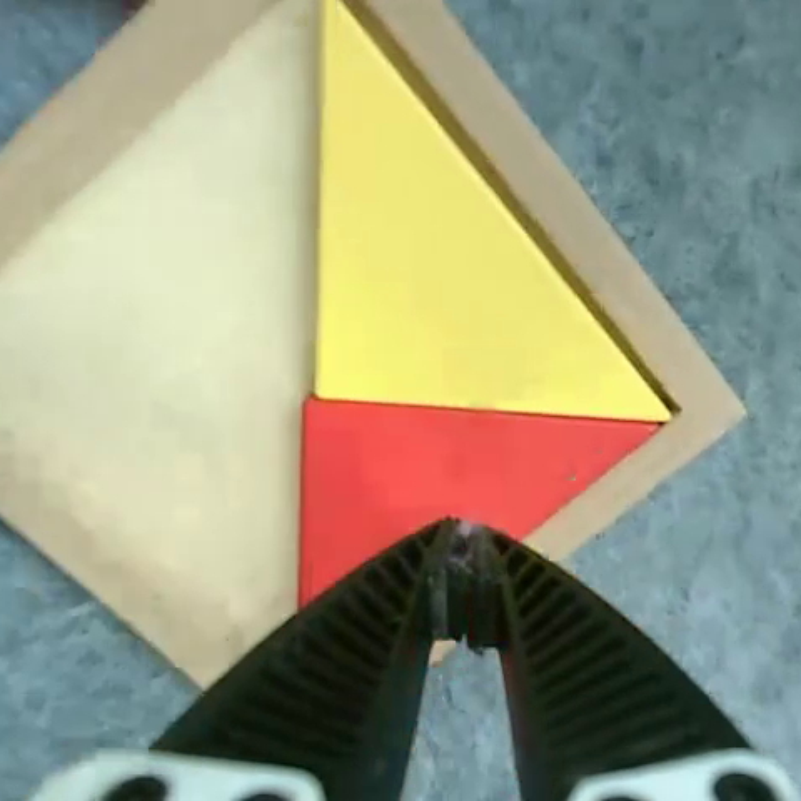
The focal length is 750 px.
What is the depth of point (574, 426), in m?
0.14
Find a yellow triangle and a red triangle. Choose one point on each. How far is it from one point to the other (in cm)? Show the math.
Yellow triangle: pixel (446, 309), depth ≈ 13.6 cm
Red triangle: pixel (389, 468), depth ≈ 14.2 cm
Gap across the image ≈ 3.1 cm
Depth gap = 14.2 - 13.6 = 0.6 cm
Straight-line distance = √(gap across the image² + depth gap²) = √(3.1² + 0.6²) = 3.2 cm
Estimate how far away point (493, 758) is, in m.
0.17
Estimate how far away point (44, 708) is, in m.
0.16
